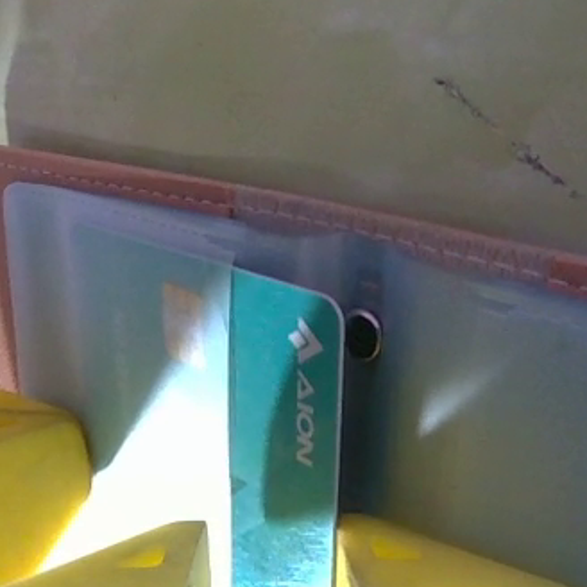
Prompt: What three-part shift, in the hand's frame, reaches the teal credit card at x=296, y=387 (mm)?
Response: right: 3mm; up: 22mm; forward: 6mm

